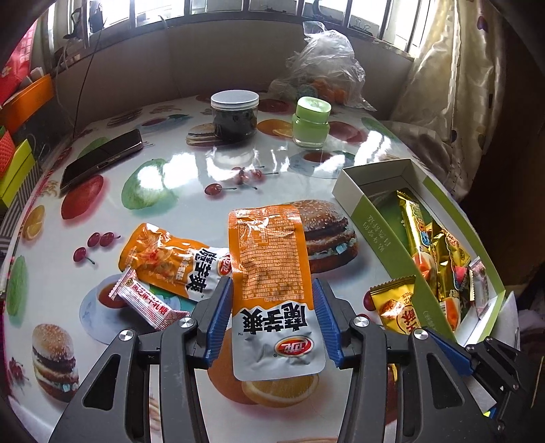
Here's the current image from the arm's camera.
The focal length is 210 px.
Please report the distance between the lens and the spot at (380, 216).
17.1 cm
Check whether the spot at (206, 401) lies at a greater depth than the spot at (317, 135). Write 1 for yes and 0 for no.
0
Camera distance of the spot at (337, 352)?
6.7 cm
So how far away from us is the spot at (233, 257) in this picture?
13.6 cm
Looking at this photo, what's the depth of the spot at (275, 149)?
27.9 cm
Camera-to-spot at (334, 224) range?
20.8 cm
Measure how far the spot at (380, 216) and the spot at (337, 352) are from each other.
14.0 cm
